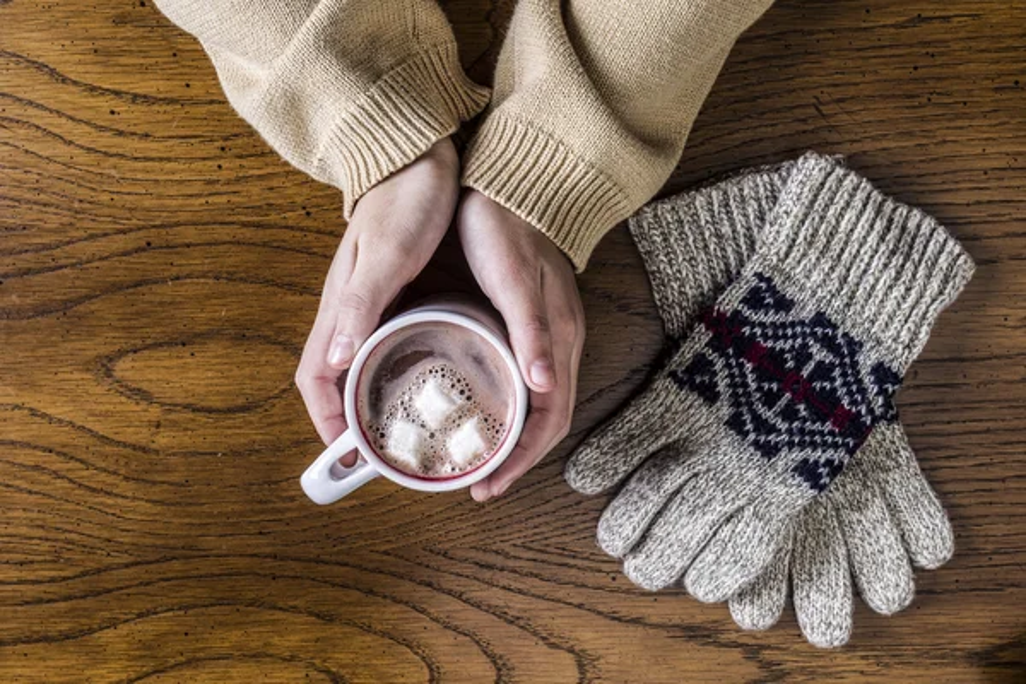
Of the two, the white mug and the pair of gloves, the one nearest the camera is the white mug.
The depth at the hot chocolate is 58.6 cm.
The depth of the patterned knit glove at column 860, row 496 is 72.2 cm.
The camera sees the point at column 127, row 354 at a depth of 71.1 cm.
The point at column 113, row 171 is at a depth of 70.5 cm.
From the look of it, the point at column 884, row 269 is 70.2 cm from the camera.
The depth of the point at column 866, row 344 is 70.3 cm.
Going straight from the white mug at column 370, row 462 to the patterned knit glove at column 860, row 496 covers 29.8 cm.
